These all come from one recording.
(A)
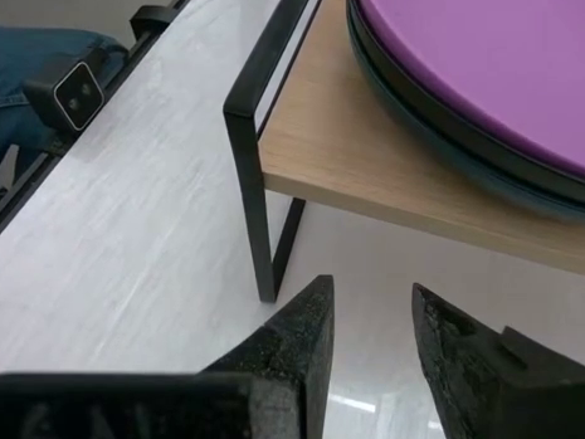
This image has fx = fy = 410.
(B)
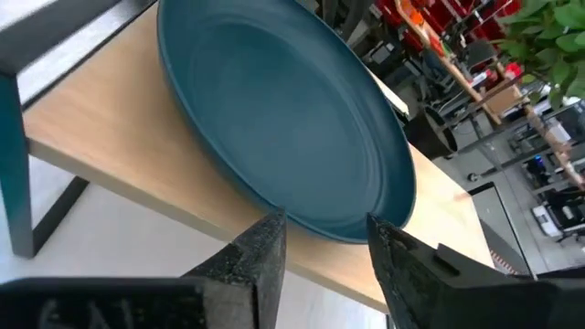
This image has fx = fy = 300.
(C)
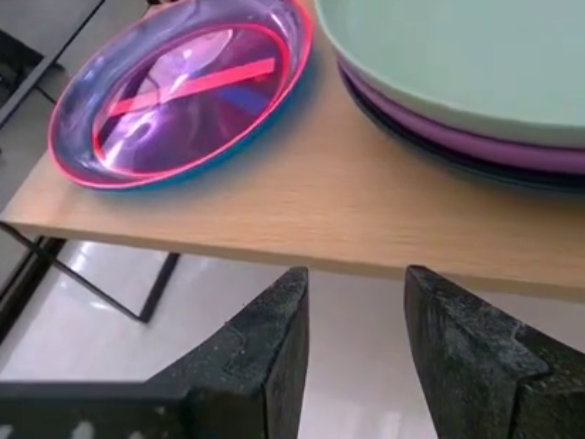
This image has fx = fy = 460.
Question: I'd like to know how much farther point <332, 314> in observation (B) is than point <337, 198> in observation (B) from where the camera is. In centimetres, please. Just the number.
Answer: 13.9

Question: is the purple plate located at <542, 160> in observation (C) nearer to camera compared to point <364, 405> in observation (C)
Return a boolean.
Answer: True

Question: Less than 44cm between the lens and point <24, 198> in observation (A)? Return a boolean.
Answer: True

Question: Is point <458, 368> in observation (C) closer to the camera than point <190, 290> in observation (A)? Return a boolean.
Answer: True

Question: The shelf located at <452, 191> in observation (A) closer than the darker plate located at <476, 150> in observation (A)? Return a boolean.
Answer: False

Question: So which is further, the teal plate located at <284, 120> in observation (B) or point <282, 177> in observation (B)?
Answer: teal plate located at <284, 120> in observation (B)

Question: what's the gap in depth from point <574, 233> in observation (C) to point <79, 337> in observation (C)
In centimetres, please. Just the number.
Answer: 23.9

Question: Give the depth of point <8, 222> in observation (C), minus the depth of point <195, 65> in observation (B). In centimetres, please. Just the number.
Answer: 10.0

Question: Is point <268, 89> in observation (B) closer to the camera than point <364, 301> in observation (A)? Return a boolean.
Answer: True

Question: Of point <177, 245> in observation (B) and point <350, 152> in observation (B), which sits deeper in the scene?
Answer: point <177, 245> in observation (B)

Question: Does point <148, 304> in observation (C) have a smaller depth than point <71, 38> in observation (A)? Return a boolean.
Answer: True

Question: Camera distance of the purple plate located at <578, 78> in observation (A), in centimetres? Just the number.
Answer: 16.8

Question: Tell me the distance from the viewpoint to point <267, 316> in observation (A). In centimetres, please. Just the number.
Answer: 27.6

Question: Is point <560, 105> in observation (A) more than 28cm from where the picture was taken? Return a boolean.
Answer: False

